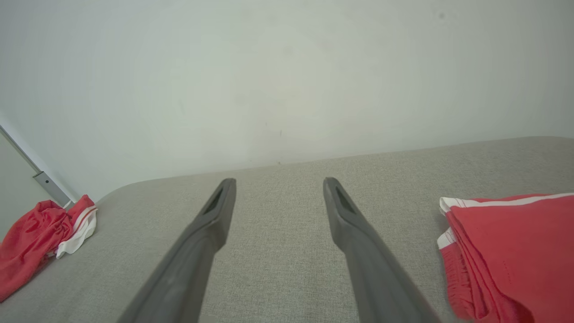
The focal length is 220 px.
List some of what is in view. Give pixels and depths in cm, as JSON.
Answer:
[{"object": "crumpled garment", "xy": [41, 238], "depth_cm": 37.1}, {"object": "folded garment", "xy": [515, 251], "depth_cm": 16.8}]

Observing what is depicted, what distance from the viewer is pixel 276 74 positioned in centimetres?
52.1

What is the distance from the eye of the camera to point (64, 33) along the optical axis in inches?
22.45

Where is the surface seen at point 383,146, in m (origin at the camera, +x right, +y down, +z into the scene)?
(0.249, -0.036, 0.562)

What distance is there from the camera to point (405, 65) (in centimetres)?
45.8

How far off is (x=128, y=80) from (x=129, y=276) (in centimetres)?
54.9

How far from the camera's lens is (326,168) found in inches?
15.99

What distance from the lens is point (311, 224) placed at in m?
0.288

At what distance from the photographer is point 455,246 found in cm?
19.8

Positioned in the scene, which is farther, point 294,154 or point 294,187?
point 294,154

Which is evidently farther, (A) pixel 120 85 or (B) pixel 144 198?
(A) pixel 120 85

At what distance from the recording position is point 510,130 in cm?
47.6

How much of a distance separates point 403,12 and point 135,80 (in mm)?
677

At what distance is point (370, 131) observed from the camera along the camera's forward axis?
1.798 ft

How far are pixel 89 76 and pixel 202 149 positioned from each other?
388 mm

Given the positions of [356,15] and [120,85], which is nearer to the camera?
[356,15]

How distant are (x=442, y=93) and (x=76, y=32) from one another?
93.4 centimetres

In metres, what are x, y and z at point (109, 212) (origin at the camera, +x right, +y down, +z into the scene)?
(-0.383, 0.114, 0.465)
